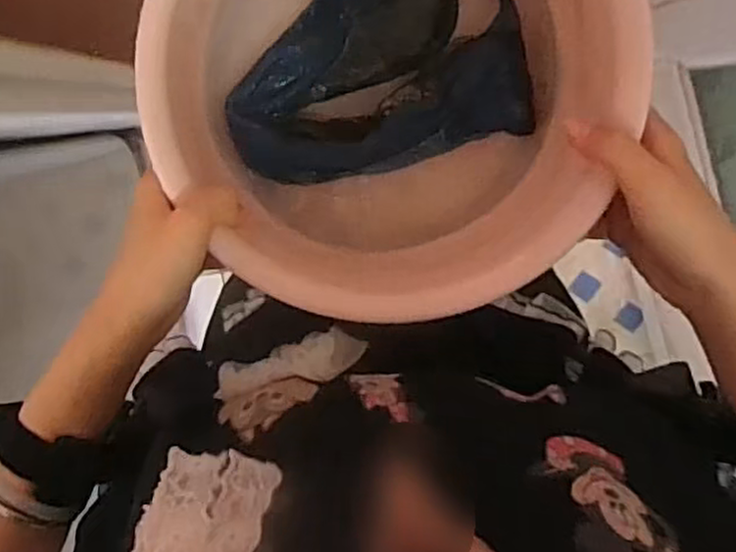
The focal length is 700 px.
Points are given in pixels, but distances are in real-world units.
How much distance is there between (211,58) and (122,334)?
6.94 inches

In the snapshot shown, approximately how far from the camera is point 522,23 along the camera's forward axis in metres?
0.41

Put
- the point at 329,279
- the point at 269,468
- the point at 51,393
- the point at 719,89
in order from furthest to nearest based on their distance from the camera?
1. the point at 719,89
2. the point at 329,279
3. the point at 51,393
4. the point at 269,468

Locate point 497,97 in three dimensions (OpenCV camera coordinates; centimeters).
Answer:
(7.4, -10.5, 41.3)

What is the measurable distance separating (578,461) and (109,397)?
0.22 meters

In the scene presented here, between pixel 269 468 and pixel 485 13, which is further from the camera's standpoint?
pixel 485 13

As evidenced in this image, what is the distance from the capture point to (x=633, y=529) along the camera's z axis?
28.6 cm

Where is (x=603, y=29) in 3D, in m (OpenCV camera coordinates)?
(0.119, -0.128, 0.367)

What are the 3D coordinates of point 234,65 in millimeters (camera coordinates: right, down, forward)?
(-85, -134, 425)

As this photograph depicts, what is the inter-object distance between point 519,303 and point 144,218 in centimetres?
28.1

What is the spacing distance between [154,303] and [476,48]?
9.18 inches

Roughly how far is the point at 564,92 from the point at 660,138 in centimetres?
6.6

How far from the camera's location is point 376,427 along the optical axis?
0.32 meters

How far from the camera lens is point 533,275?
0.38m

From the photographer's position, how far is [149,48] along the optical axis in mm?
342

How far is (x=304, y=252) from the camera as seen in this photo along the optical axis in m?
0.40

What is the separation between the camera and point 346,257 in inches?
15.92

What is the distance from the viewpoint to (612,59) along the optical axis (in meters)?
0.36

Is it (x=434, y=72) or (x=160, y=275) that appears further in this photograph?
(x=434, y=72)

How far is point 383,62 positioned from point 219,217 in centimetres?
14.1

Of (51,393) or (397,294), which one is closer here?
(51,393)

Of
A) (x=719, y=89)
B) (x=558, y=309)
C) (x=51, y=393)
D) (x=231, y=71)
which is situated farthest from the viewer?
(x=719, y=89)

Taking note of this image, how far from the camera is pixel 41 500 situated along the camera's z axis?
1.103 feet
